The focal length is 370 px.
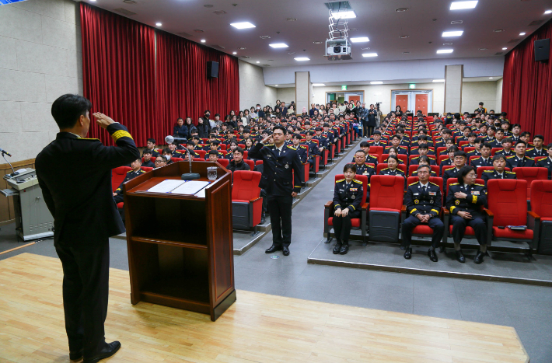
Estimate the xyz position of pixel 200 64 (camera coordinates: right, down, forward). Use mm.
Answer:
(-2432, -3766, 11891)

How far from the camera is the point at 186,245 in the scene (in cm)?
229

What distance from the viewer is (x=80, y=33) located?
7.38 metres

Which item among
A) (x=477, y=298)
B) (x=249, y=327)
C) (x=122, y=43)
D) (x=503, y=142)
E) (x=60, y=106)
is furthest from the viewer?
(x=122, y=43)

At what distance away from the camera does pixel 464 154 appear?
15.8ft

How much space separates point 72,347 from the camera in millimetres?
2006

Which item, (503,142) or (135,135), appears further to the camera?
(135,135)

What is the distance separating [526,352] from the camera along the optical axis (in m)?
2.18

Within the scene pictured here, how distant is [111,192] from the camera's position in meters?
2.03

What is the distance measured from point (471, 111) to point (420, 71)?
3.87 metres

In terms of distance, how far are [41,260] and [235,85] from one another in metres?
11.9

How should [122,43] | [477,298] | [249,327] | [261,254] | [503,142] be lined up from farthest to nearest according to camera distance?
[122,43] > [503,142] > [261,254] > [477,298] > [249,327]

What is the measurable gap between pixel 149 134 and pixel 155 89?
48.8 inches

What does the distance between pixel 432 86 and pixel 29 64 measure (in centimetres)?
1650

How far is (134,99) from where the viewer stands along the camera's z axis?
888cm

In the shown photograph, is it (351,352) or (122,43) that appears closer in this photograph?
(351,352)

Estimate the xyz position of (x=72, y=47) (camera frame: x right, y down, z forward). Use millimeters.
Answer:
(-3946, -2596, 7195)

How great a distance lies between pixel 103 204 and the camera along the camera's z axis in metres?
1.93

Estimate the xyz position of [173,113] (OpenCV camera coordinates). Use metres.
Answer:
(-2.92, -1.96, 10.59)

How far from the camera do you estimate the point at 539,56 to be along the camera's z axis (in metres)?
8.94

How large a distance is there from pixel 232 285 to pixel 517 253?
320 cm

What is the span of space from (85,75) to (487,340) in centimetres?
791

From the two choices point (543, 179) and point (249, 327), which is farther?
point (543, 179)
